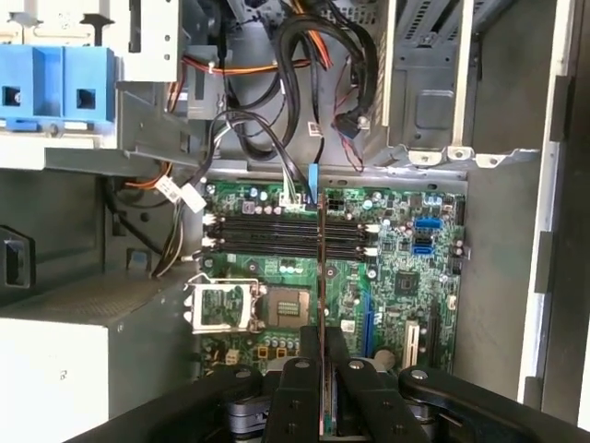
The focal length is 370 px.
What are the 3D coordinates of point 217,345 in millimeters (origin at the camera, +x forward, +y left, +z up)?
(364, 79, -120)

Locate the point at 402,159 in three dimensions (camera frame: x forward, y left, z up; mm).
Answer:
(223, -66, 41)

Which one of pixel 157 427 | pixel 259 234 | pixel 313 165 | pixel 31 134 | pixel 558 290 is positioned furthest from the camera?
pixel 259 234

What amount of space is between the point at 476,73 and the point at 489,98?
46mm

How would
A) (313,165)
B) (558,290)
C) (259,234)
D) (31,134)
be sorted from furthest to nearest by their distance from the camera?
(259,234) → (313,165) → (31,134) → (558,290)

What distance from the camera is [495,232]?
280 millimetres

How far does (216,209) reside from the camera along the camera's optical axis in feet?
1.16

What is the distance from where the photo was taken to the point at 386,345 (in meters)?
0.35

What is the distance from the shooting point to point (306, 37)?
0.987ft

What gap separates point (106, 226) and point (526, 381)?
374 mm

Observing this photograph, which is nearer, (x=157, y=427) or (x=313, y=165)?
(x=157, y=427)

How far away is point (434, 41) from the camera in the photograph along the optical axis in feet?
1.06

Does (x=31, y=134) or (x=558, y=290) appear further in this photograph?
(x=31, y=134)

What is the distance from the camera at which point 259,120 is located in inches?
11.33

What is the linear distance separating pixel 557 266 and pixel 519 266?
69 millimetres

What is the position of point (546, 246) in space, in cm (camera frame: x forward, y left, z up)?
(18.4, -12.8, -1.1)

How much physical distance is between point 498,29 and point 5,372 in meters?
0.42

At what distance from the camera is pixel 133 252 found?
372 mm

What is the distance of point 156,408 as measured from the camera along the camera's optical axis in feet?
0.30

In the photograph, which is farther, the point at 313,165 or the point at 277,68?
the point at 313,165

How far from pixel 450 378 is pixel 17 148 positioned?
0.813 ft

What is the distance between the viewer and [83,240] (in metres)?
0.35

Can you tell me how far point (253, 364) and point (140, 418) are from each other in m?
0.29
